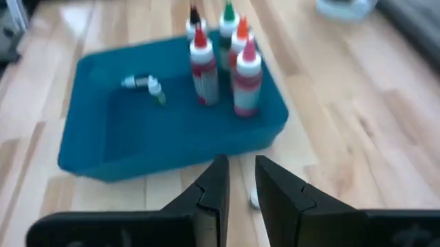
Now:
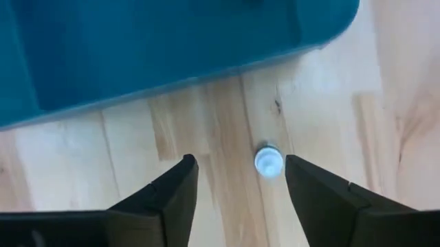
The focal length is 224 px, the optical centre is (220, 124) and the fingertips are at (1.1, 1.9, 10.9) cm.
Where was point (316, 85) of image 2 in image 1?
[282, 161]
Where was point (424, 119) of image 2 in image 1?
[345, 181]
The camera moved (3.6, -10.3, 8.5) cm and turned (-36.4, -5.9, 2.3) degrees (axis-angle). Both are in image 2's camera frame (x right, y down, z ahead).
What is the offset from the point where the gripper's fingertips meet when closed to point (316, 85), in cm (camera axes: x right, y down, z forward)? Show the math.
Match in image 1: (282, 161)
Lens distortion: small
Without the rotation = (282, 161) rotated by (36.4, 5.9, -2.3) degrees = (316, 4)
Disparity in y = 4 − 85 = -81 px
Pixels from centre = 4 − 124 = -120 px
Depth = (focal length × move down − pixels from centre × move ahead) ÷ disparity = (224 × (-10.3) − (-120) × 8.5) ÷ (-81) = (-2307.2 − (-1020)) ÷ (-81) = -1287.2 ÷ (-81) = 15.9 cm
Right of the camera = (x − centre x) × depth ÷ focal length = (316 − 220) × 15.9 ÷ 224 = 6.8 cm
Down from the camera = (y − centre y) × depth ÷ focal length = (85 − 124) × 15.9 ÷ 224 = -2.8 cm
Offset = (right, down, depth) − fingertips = (6.8, -2.8, 15.9) − (1.1, 1.9, 10.9) = (5.7, -4.7, 5.0) cm
If I closed now, would that point be between the fingertips? no
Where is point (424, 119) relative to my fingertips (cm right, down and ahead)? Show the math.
Match in image 1: (345, 181)
Lens distortion: small
Without the rotation = (345, 181) rotated by (36.4, 5.9, -2.3) degrees = (385, 25)
Disparity in y = 25 − 119 = -94 px
Pixels from centre = 25 − 124 = -99 px
Depth = (focal length × move down − pixels from centre × move ahead) ÷ disparity = (224 × (-10.3) − (-99) × 8.5) ÷ (-94) = (-2307.2 − (-841.5)) ÷ (-94) = -1465.7 ÷ (-94) = 15.6 cm
Right of the camera ≈ 14.4 cm
Down from the camera ≈ -0.3 cm
Offset = (right, down, depth) − fingertips = (14.4, -0.3, 15.6) − (1.1, 1.9, 10.9) = (13.3, -2.2, 4.7) cm
If I closed now, would that point be between the fingertips? no
